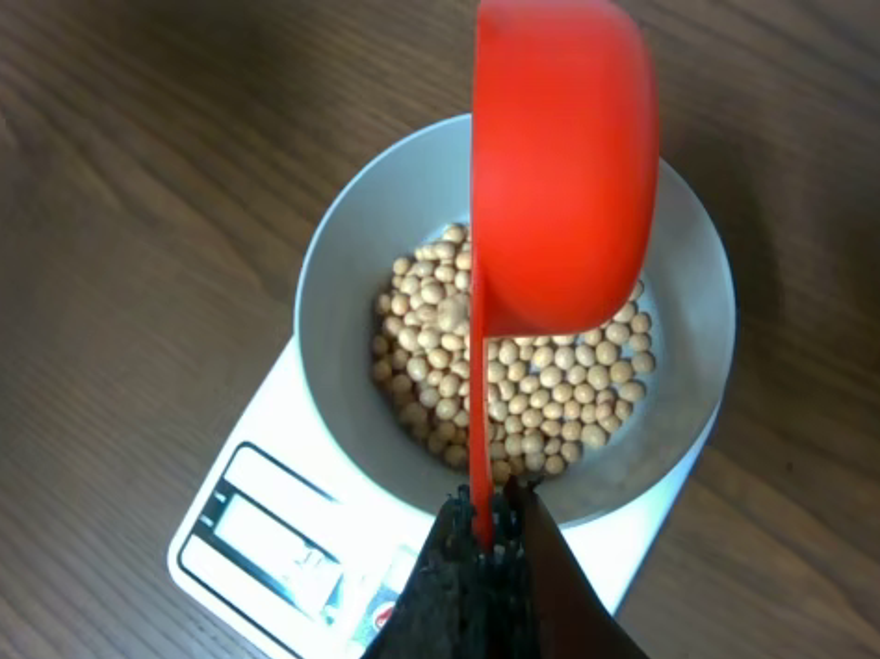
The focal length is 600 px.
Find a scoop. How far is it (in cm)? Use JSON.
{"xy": [565, 101], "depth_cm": 9.0}
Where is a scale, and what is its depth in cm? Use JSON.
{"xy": [297, 541], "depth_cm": 22.4}
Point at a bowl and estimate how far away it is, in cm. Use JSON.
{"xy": [403, 195], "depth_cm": 19.1}
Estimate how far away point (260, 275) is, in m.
0.27
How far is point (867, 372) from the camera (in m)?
0.23
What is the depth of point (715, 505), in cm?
22.7
